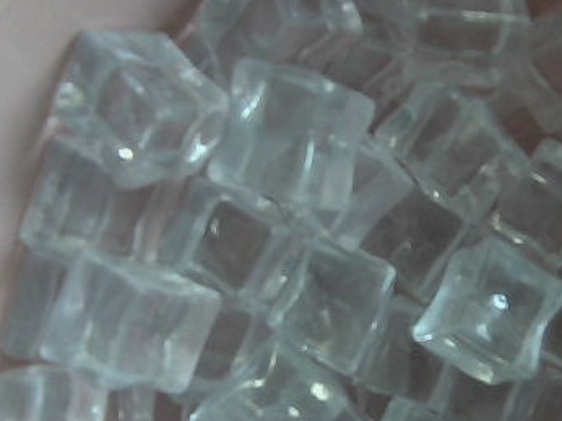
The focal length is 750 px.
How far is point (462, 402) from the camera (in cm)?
17.0
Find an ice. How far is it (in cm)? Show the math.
Position in the image: (291, 134)
Edge pixels: (226, 127), (356, 165)
Apparent size = √((356 - 226)² + (165 - 127)²) = 135 px
Actual size ≈ 2.6 cm
Distance from the camera = focal length × actual size / apparent size = 750 × 2.6 / 135 = 14.4 cm
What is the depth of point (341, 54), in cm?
15.5
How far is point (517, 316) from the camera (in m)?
0.159
